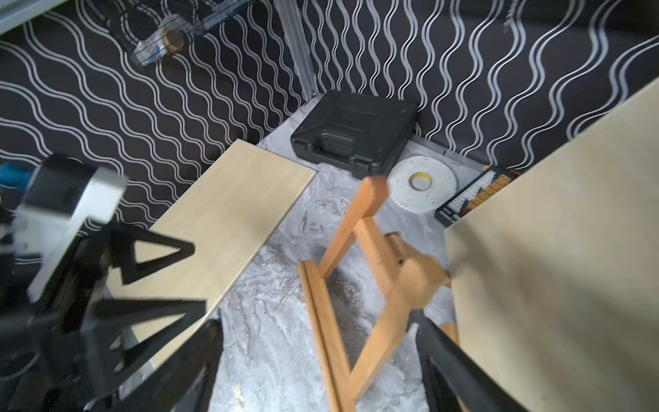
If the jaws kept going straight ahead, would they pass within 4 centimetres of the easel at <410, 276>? No
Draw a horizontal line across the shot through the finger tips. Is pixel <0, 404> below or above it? Below
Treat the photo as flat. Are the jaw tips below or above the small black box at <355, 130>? Below
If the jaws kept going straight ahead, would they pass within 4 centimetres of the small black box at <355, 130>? No
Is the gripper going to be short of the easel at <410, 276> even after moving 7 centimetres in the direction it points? No
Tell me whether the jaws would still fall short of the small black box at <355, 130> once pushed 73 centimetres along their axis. No
